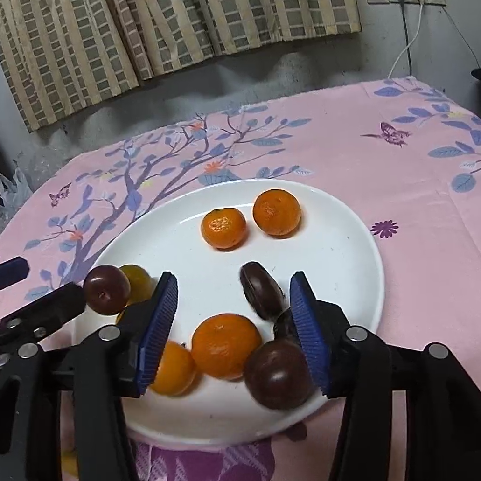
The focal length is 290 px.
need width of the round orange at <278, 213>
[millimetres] 44 millimeters
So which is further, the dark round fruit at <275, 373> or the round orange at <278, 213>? the round orange
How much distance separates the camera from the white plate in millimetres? 233 millimeters
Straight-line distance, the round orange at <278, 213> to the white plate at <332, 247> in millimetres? 56 millimeters
